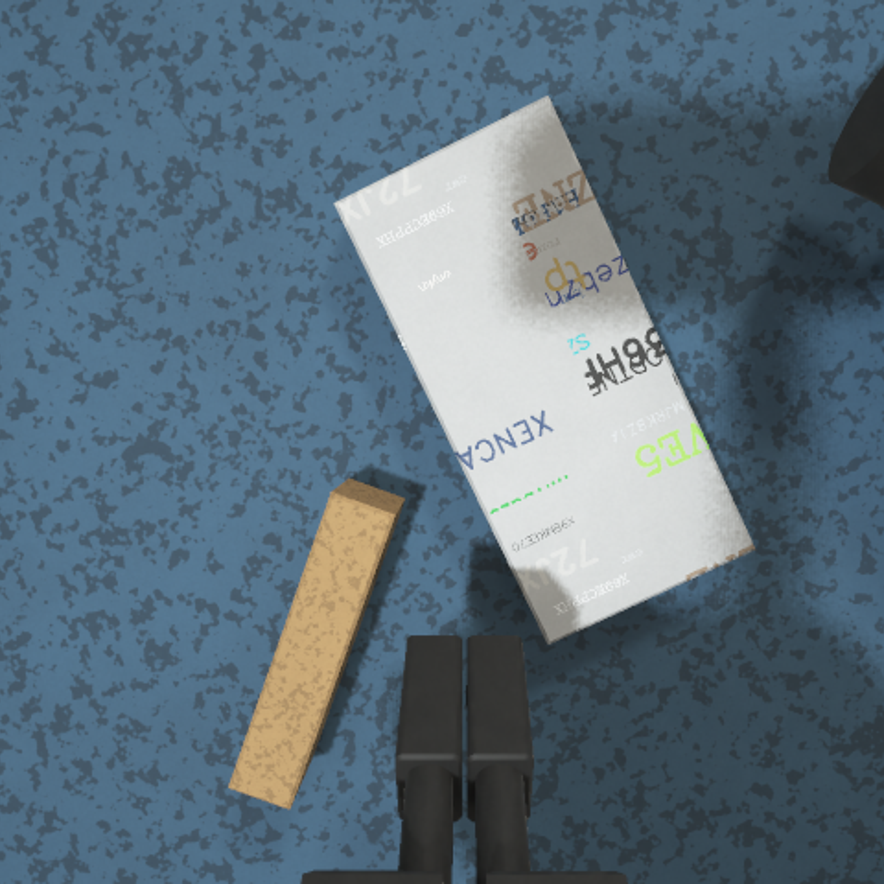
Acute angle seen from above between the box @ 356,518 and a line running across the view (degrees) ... 70°
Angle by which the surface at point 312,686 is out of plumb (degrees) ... 90°
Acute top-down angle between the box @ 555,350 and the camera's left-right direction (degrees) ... 64°
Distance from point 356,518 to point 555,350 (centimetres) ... 5.3 cm
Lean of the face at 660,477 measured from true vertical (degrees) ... 90°
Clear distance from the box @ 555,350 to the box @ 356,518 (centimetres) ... 1.6 cm
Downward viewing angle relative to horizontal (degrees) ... 84°
